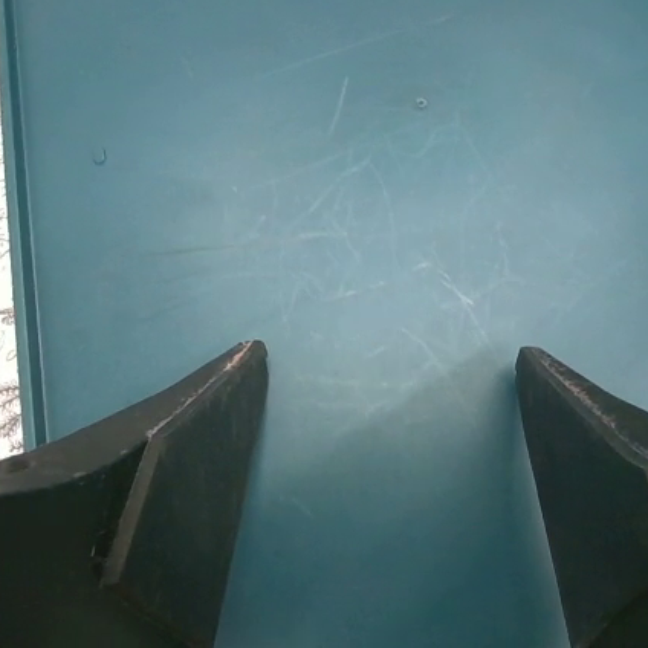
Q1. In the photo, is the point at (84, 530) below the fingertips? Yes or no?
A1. Yes

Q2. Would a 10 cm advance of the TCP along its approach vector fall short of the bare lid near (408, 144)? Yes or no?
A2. No

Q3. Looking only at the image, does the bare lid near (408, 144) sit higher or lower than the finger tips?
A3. Higher

